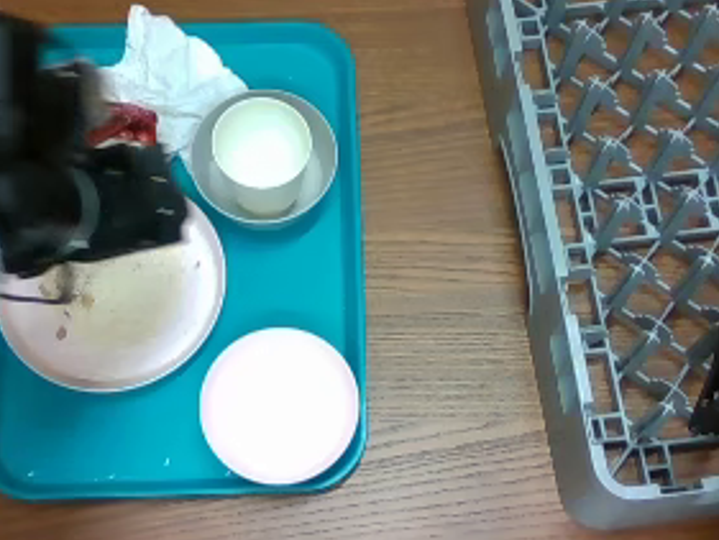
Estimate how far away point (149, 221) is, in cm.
73.6
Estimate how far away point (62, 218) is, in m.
0.676
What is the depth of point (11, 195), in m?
0.561
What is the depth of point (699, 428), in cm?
73.0
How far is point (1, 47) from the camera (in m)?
0.609
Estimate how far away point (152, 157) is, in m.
0.743
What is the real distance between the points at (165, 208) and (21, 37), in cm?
15.0
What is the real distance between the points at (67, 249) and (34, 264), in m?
0.035
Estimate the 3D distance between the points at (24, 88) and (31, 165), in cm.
6.3
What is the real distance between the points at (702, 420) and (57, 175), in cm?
41.9
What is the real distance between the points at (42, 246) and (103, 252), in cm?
4.8
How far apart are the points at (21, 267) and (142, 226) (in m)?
0.086
